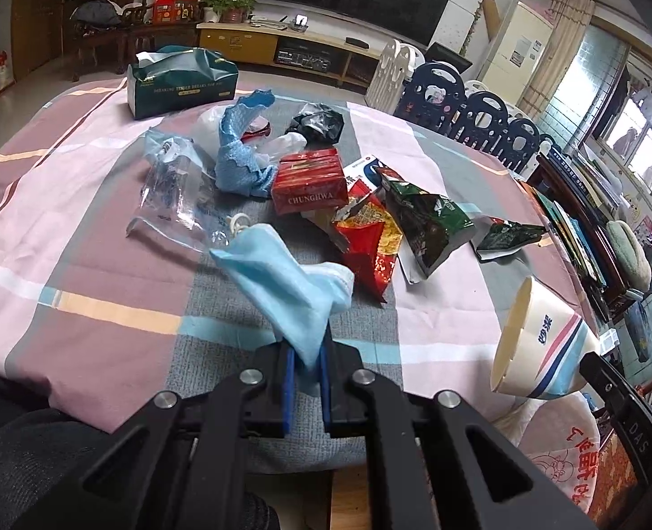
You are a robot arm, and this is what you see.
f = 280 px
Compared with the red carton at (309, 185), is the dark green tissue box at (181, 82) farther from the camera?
Yes

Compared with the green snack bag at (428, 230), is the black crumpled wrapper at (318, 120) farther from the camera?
Yes

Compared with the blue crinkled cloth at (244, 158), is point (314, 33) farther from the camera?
Yes

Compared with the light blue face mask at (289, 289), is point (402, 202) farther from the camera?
Yes

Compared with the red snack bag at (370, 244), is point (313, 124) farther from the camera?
Yes

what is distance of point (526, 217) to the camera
~17.1 in

